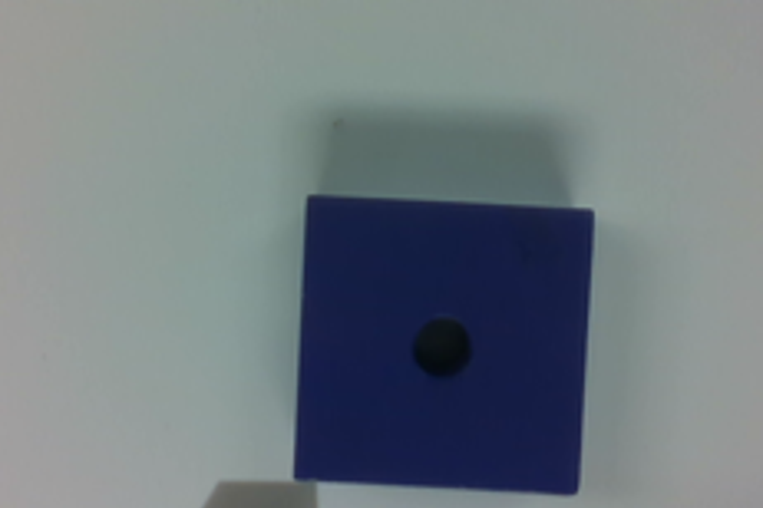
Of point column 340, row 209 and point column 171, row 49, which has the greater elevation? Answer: Point column 340, row 209
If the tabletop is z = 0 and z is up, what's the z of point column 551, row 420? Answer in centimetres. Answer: 2.8 centimeters
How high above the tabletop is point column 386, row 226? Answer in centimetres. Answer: 2.8 centimeters
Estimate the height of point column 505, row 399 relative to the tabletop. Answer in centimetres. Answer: 2.8 centimeters
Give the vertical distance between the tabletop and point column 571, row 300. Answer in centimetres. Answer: 2.8 centimeters
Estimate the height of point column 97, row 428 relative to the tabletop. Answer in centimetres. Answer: 0.0 centimeters
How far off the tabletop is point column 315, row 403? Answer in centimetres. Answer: 2.8 centimeters
